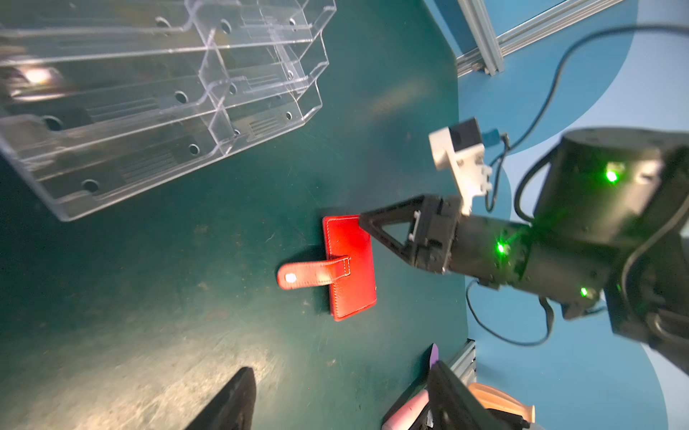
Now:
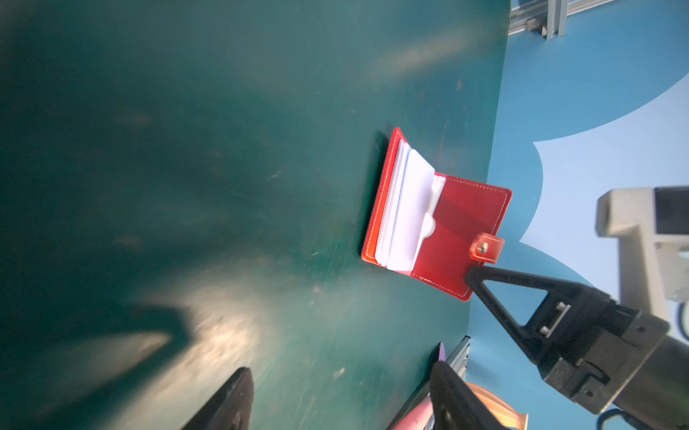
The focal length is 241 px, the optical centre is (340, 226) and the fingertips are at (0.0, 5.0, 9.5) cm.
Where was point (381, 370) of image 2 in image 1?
[371, 364]
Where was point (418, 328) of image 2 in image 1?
[409, 331]
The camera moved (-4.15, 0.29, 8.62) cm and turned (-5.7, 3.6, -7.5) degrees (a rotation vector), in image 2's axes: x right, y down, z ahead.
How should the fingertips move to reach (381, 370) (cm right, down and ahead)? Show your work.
In image 1: (371, 364)
Lens distortion: small
Corrected for the turn = (371, 364) rotated by (5.7, -3.6, 7.5) degrees = (339, 335)
Shift in x = 339 - 381 = -42 px
Pixels from centre = 339 - 340 = -1 px
Depth = (focal length * move right - pixels from centre * move ahead) / shift = (241 * (-4.15) - (-1) * 8.62) / (-42) = (-1000.15 - (-8.62)) / (-42) = -991.53 / (-42) = 23.6 cm
Right of the camera: about 4.0 cm
Down from the camera: about 13.2 cm
Offset = (right, down, depth) - fingertips = (4.0, 13.2, 23.6) - (0.0, 5.0, 9.5) = (4.0, 8.2, 14.1) cm
Between the fingers? no
